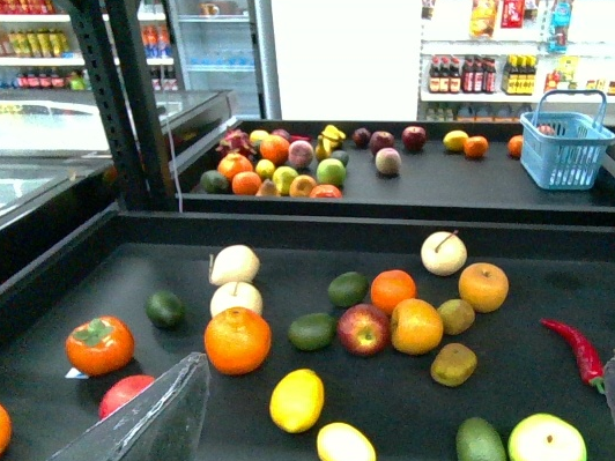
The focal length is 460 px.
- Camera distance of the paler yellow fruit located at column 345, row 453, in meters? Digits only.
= 0.528
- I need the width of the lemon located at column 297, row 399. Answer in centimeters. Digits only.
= 8.0
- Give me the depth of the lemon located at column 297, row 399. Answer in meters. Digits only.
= 0.580
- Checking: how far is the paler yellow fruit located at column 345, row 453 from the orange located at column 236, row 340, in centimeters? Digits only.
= 23.0
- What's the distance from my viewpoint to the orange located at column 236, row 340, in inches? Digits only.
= 25.6
